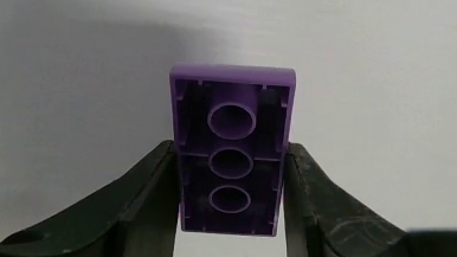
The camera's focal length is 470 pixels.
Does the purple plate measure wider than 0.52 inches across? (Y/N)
Y.

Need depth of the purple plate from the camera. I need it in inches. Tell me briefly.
The z-distance from the camera to the purple plate is 5.1 inches.

